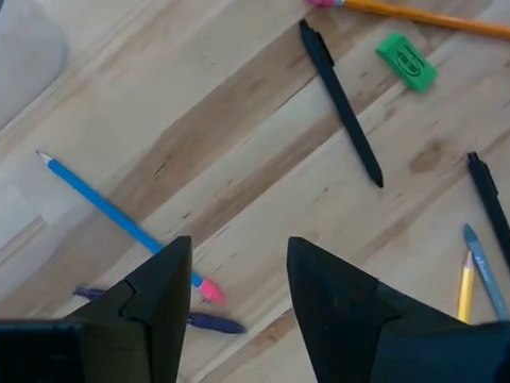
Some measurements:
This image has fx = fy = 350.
**Question:** If you push the orange pencil at (491,30) toward the centre of the photo, on which side of it are you, right or left?
A) right B) left
**Answer:** A

**Question:** Which side of the dark pen at (203,320) would I tap, left or right as seen in the image, to move it farther from the black pen at (313,43)?
A) right B) left
**Answer:** A

**Question:** Which half of the frame is the worse place to drop a tool that must not touch the orange pencil at (491,30), right or left?
A) left B) right
**Answer:** B

**Question:** Drawing a vertical line through the green eraser at (404,57), how many of the black pen at (313,43) and the green eraser at (404,57) lie strictly to its right in the picture: none or one?
A) none B) one
**Answer:** A

**Question:** Which way should a wrist camera swing, right or left, to re-center its view from the dark pen at (203,320) to the green eraser at (404,57)?
A) right B) left
**Answer:** A

